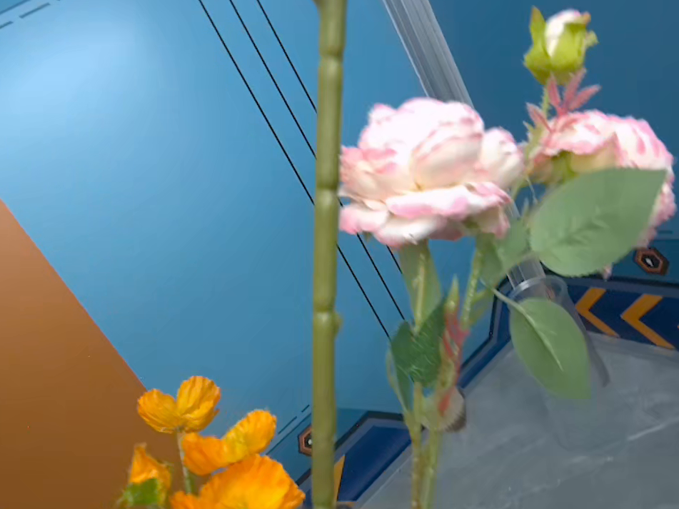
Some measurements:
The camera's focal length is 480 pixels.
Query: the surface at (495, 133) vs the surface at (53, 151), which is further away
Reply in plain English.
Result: The surface at (53, 151) is further away.
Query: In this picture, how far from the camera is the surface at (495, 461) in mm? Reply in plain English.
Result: Its depth is about 660 millimetres.
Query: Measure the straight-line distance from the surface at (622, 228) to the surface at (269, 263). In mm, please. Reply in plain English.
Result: Roughly 529 millimetres in a straight line.
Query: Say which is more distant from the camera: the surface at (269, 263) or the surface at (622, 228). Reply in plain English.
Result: It would be the surface at (269, 263).
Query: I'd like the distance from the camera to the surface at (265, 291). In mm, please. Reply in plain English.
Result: Approximately 679 millimetres.
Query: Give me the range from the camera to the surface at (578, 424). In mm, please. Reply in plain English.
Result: Looks like 642 millimetres.
